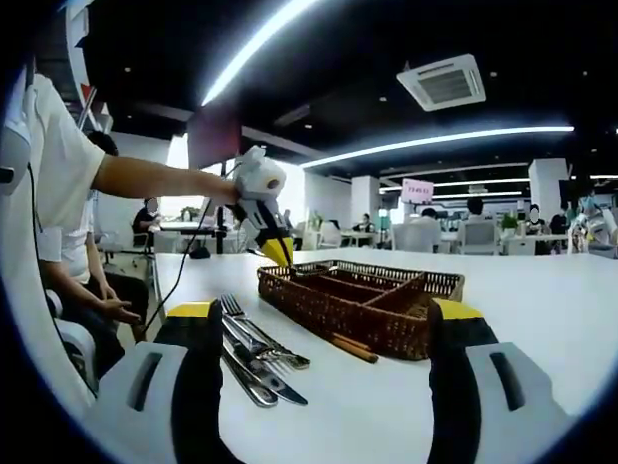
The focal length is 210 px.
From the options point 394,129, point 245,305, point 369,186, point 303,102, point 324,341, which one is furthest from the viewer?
point 369,186

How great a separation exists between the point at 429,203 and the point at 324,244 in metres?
2.070

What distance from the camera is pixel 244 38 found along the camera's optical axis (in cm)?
147.6

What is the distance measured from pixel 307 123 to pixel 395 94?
178.0 centimetres

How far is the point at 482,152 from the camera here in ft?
10.215

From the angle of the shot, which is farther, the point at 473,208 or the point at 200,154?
the point at 473,208

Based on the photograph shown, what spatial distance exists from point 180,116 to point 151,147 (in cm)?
107.7

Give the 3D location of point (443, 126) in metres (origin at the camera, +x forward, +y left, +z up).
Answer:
(2.690, -2.248, 1.722)

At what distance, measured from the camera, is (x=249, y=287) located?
0.457 metres

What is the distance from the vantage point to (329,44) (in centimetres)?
160.8

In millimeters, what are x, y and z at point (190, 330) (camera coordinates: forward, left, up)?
(74, 52, -44)

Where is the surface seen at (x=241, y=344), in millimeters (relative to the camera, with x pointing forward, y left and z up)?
(218, 81, -136)

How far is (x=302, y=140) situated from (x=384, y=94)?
2.348 m

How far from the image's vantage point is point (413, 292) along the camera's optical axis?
1.179 feet

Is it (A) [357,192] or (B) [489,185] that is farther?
(A) [357,192]

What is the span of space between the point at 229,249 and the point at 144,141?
3.196 meters

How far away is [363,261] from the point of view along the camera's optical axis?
2.862ft

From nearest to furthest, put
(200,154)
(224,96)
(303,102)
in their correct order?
(224,96)
(200,154)
(303,102)

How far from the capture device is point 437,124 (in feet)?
8.859

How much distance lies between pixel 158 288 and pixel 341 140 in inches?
171.64

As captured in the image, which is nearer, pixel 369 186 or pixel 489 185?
pixel 489 185

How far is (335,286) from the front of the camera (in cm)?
37.5

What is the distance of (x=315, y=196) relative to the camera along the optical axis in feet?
19.096
